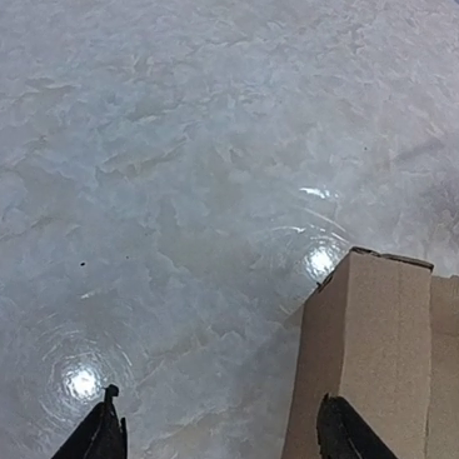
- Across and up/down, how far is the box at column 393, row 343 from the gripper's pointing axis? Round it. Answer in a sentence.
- In the gripper frame, pointing the fingers straight at the box at column 393, row 343 calls for a shift of 0.09 m right and 0.06 m down.
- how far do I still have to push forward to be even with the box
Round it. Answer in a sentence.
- In the gripper's forward direction, the gap from the tips to the box measures 0.08 m.
